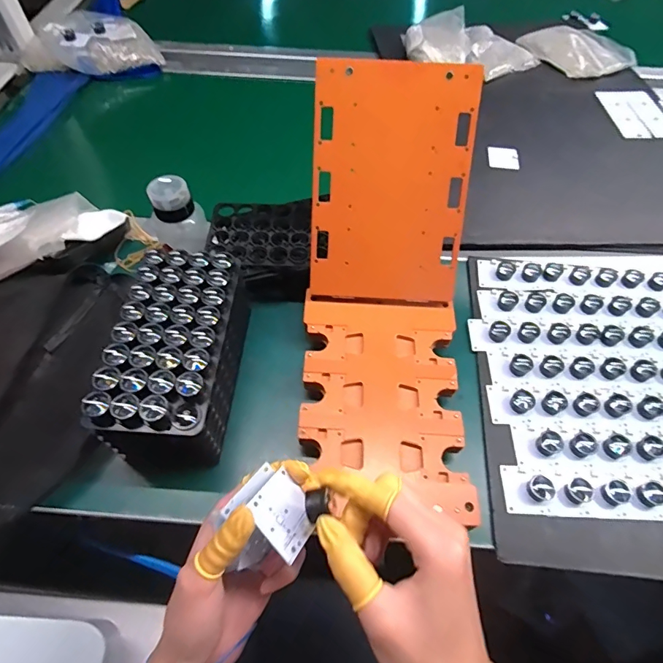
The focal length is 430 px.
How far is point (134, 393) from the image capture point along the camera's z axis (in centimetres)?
35.6

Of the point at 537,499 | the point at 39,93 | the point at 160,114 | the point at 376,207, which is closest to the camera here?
the point at 537,499

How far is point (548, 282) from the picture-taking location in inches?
21.43

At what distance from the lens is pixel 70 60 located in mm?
799

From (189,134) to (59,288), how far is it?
610 mm

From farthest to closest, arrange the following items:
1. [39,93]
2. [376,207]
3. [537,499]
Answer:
[39,93], [376,207], [537,499]

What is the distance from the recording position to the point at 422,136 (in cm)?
42.8

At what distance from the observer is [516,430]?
1.450 ft

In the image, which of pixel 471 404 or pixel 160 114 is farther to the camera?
pixel 160 114

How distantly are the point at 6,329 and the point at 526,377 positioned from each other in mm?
566

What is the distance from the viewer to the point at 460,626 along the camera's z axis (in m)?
0.229

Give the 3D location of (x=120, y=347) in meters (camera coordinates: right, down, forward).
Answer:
(-0.186, 0.015, 0.379)

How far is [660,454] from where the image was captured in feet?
1.383

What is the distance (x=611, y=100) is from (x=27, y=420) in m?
0.987

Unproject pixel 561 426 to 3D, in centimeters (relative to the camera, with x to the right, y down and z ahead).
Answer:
(23.6, 9.8, 44.1)

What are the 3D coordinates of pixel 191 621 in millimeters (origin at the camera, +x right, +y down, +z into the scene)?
(-85, 175, 259)

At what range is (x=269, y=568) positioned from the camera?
29.3 centimetres

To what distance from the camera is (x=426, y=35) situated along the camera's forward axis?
788 mm

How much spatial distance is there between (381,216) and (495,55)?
60.9 cm

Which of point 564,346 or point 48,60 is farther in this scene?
point 48,60

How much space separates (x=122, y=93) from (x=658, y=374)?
38.54 inches

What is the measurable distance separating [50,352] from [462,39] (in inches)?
34.30

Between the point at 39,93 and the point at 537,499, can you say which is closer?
the point at 537,499
